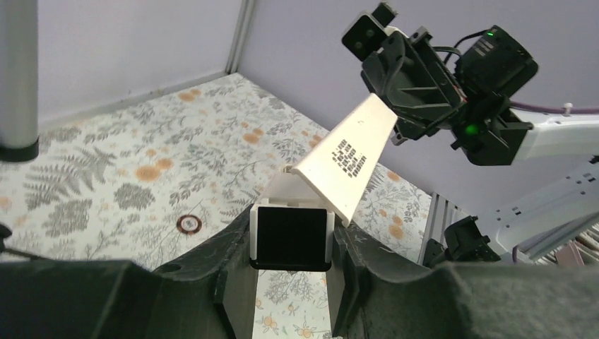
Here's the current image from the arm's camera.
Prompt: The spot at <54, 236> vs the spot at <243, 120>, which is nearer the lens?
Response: The closer one is the spot at <54, 236>.

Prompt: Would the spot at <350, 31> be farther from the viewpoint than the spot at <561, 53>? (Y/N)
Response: N

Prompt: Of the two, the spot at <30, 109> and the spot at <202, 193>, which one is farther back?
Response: the spot at <202, 193>

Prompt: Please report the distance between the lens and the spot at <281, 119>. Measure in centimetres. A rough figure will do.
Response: Close to 86 centimeters.

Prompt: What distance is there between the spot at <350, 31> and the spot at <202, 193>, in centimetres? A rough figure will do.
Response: Looks like 38 centimeters.

